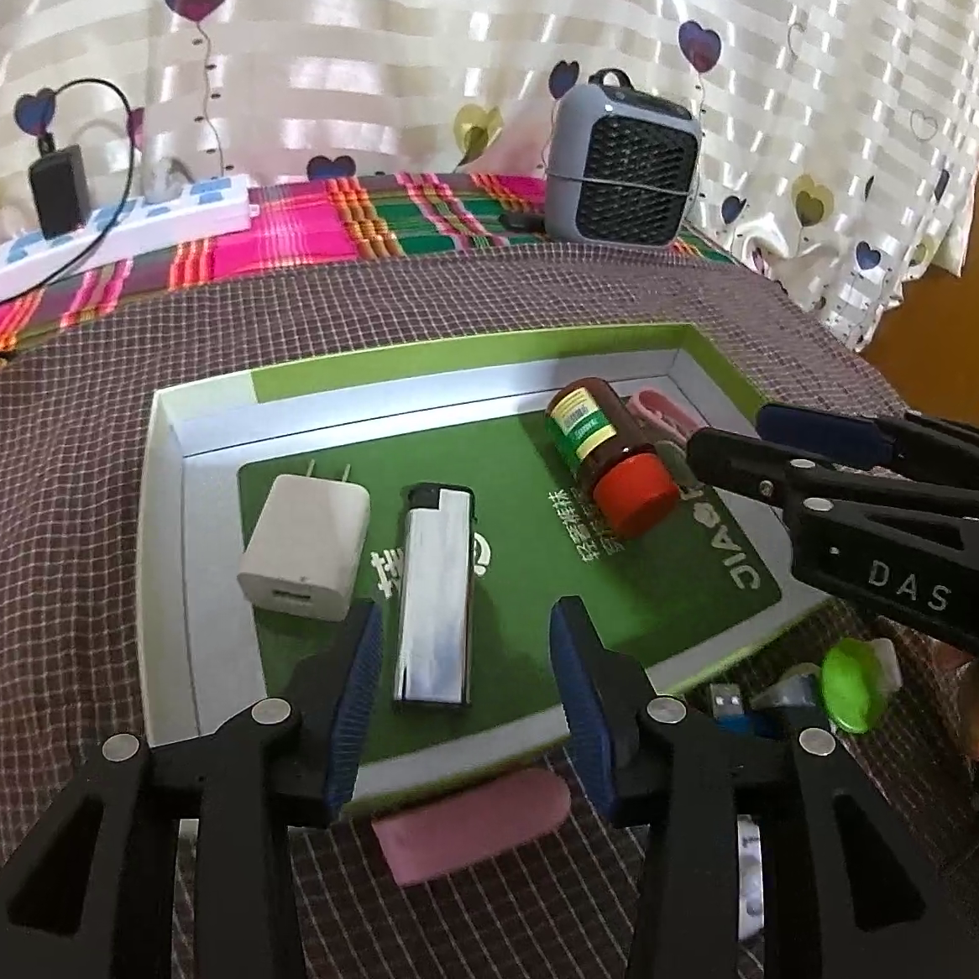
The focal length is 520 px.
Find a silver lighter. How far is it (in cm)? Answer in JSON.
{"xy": [433, 599], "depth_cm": 14.9}
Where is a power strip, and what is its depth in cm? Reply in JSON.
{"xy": [210, 208], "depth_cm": 30.4}
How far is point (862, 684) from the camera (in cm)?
12.3
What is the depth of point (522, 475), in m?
0.198
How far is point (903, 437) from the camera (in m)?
0.134
